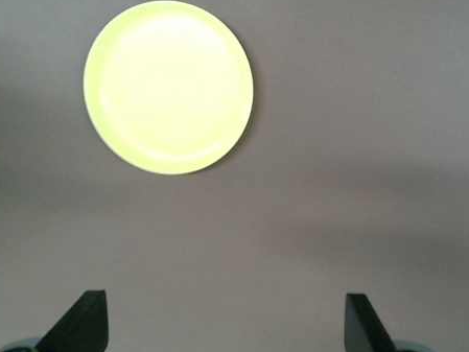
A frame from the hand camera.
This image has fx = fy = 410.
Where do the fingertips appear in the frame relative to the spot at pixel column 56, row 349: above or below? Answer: Above
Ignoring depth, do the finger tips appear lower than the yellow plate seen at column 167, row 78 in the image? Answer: Yes
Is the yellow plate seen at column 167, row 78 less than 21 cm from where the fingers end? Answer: No
